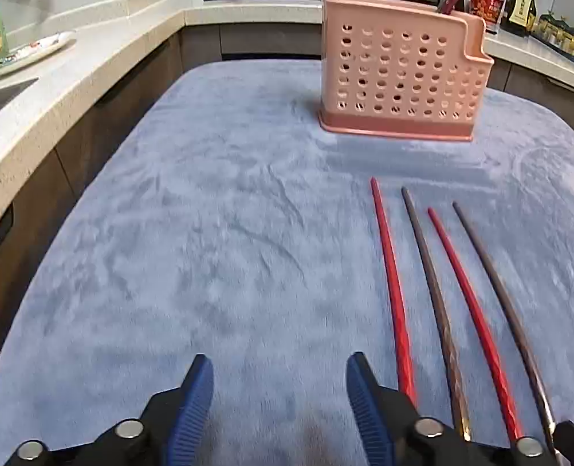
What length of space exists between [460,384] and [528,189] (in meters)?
0.250

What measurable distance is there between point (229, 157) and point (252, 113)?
97mm

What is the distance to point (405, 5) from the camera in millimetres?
309

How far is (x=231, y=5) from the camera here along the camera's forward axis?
2.120ft

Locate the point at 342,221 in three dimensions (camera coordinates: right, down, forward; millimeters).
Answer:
(43, -9, 270)

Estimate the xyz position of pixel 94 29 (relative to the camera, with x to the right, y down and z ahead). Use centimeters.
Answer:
(-40.7, -45.4, 58.7)

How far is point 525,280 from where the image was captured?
0.230 meters

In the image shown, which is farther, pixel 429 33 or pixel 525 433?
pixel 429 33

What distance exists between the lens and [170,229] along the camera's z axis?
0.262 metres

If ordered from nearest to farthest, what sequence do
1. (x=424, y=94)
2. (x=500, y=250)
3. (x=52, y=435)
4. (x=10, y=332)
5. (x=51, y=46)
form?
1. (x=52, y=435)
2. (x=10, y=332)
3. (x=500, y=250)
4. (x=424, y=94)
5. (x=51, y=46)

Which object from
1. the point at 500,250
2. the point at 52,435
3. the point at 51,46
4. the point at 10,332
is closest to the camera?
the point at 52,435

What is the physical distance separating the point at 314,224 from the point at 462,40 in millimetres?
242

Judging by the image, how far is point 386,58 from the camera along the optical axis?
0.306 metres

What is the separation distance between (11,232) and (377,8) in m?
0.398

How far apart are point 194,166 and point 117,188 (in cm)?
7.6

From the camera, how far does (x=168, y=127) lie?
0.377 metres

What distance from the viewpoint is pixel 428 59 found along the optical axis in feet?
0.978

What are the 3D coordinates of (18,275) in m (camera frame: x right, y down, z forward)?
(-0.268, 0.035, 0.276)

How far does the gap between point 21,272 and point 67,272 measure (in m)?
0.110

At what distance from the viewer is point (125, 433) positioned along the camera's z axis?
0.068 m

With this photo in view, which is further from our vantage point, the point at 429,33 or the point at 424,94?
the point at 424,94

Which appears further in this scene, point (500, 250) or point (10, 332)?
point (500, 250)

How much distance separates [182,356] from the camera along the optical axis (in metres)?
0.191
